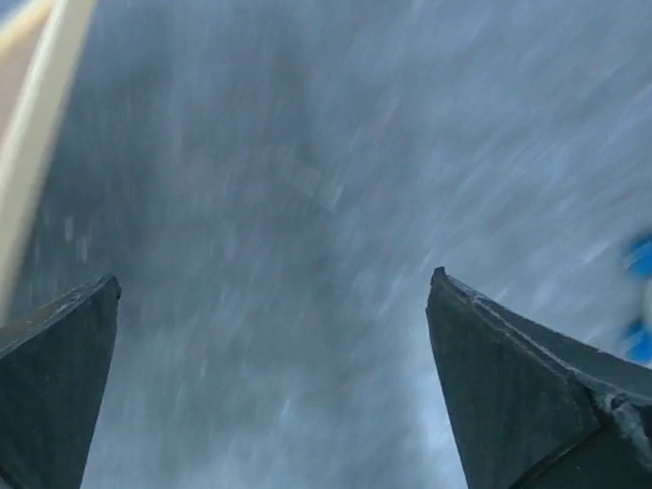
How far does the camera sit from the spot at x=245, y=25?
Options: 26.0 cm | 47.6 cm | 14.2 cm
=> 47.6 cm
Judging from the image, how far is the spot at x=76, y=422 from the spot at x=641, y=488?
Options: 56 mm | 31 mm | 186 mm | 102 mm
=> 102 mm
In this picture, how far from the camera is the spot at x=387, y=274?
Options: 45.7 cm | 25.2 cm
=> 45.7 cm
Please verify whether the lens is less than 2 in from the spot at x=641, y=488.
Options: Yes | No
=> No
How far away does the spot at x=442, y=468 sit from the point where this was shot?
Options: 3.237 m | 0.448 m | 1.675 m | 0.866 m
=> 0.448 m
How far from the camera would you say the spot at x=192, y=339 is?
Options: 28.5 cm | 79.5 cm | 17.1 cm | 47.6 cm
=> 47.6 cm
